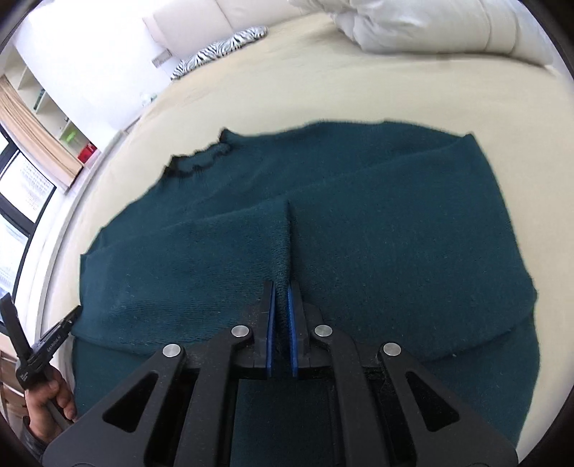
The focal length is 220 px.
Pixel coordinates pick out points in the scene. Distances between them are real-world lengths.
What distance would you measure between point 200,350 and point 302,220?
10.5 centimetres

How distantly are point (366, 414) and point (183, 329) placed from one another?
132mm

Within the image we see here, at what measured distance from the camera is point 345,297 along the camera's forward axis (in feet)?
0.371

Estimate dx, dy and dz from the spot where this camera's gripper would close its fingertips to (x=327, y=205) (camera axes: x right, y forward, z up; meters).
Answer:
(0.029, 0.020, 0.055)

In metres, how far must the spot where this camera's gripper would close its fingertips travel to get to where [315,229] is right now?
0.046

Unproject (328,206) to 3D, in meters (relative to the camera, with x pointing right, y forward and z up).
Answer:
(0.031, 0.148, 0.018)

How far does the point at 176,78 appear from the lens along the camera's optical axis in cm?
93.4

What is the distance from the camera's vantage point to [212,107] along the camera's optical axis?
0.366 meters

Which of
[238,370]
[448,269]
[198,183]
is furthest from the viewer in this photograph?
[198,183]

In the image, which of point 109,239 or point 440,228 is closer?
point 440,228

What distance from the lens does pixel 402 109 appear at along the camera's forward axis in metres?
0.182

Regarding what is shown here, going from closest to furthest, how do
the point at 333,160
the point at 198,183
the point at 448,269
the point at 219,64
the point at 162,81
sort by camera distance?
the point at 448,269 → the point at 333,160 → the point at 198,183 → the point at 219,64 → the point at 162,81

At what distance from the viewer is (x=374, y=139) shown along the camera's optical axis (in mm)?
163

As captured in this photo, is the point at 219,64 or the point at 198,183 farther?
the point at 219,64

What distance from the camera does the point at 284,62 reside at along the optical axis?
387 mm

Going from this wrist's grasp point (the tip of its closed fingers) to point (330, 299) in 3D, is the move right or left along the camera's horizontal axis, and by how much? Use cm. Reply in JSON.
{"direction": "right", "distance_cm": 2.5}

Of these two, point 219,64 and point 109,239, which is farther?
point 219,64

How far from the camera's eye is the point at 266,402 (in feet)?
0.324

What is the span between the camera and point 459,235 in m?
0.102

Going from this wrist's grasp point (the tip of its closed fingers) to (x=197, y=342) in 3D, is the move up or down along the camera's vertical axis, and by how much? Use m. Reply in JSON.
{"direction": "down", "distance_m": 0.034}

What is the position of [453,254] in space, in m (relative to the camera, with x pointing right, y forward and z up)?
(0.095, 0.099, -0.012)

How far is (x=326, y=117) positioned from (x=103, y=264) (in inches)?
12.67

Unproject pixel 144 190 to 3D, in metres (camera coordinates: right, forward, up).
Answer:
(-0.210, 0.292, 0.065)

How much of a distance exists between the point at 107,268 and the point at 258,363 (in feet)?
0.816

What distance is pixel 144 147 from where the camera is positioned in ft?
1.382

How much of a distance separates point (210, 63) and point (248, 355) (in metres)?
1.185

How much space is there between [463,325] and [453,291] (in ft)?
0.065
